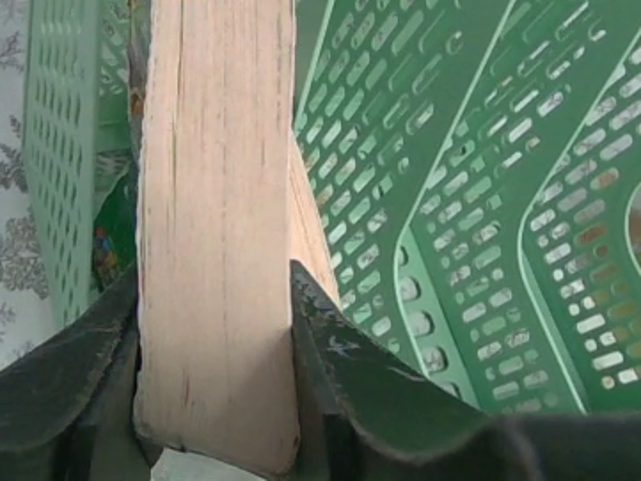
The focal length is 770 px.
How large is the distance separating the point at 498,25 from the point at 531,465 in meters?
0.286

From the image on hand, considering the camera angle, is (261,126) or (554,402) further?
(554,402)

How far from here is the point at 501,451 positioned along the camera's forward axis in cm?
3.8

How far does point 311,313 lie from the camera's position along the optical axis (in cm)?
11.3

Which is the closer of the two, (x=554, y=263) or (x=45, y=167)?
(x=45, y=167)

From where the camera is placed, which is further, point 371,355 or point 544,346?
point 544,346

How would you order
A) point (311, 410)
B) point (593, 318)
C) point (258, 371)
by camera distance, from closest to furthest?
point (311, 410) < point (258, 371) < point (593, 318)

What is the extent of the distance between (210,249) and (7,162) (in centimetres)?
38.0

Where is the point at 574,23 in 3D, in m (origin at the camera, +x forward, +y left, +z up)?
(0.374, -0.120, 0.104)

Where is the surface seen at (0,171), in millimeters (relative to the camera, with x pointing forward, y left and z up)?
(443, 194, 42)

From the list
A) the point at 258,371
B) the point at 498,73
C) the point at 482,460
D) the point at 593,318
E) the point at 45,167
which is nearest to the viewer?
the point at 482,460

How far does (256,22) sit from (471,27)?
213 millimetres

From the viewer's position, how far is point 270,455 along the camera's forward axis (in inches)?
4.34

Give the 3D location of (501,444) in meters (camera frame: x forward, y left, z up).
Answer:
(0.038, -0.008, -0.010)

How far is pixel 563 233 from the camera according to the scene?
0.520 meters

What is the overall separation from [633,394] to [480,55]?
277mm

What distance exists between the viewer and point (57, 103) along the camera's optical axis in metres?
0.316

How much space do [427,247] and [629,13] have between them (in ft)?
0.692

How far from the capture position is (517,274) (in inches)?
17.50

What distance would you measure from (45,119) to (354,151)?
0.164m

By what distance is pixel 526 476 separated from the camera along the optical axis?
3.6cm

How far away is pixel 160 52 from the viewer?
11.7 centimetres

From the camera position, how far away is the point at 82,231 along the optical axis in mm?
300
